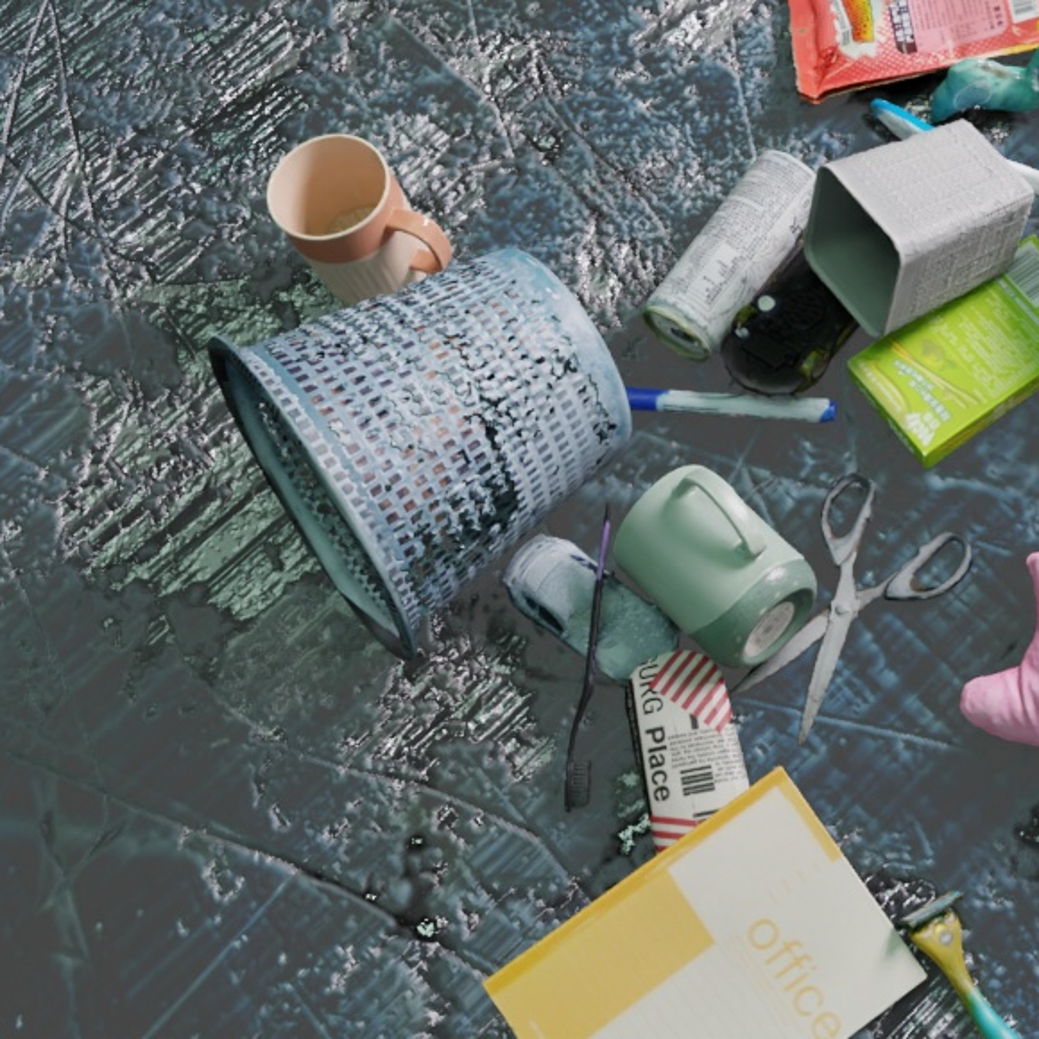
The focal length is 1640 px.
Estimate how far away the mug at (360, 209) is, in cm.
112.7
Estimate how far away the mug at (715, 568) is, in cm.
98.8
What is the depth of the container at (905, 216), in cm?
104.4
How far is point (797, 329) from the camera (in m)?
1.071
